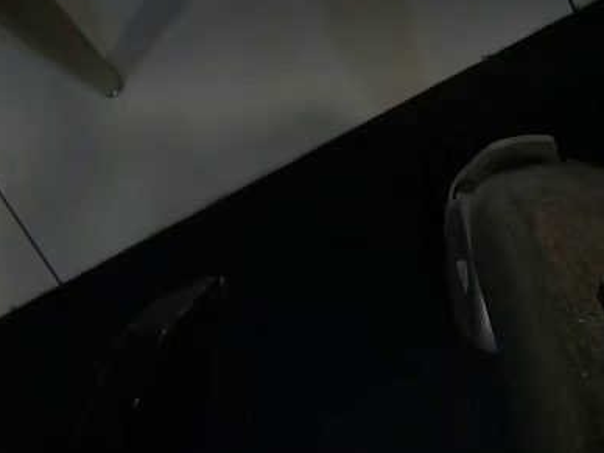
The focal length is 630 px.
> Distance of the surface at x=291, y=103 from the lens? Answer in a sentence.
The scene depth at the surface at x=291, y=103 is 17.6 inches.
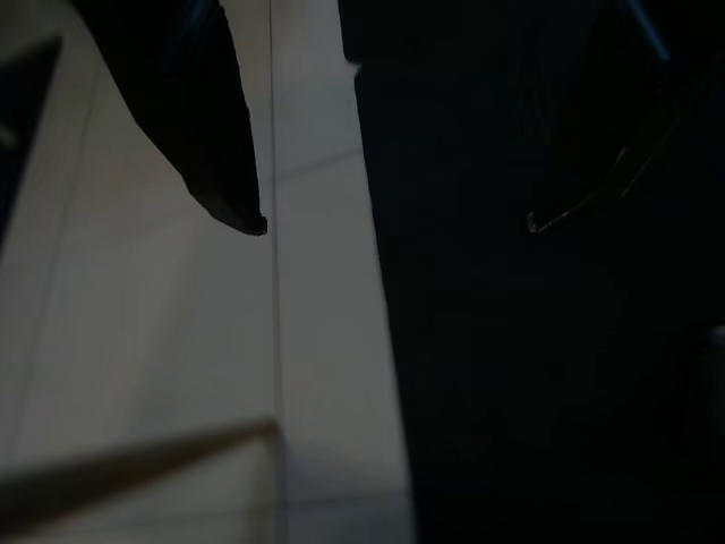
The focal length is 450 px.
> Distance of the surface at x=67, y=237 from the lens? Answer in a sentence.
The scene depth at the surface at x=67, y=237 is 34.7 inches.
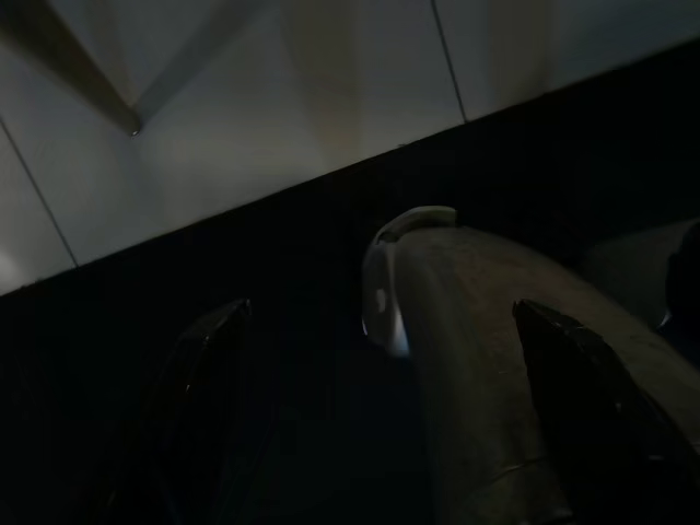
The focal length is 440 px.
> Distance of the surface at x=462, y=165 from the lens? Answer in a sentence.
The scene depth at the surface at x=462, y=165 is 18.9 inches.
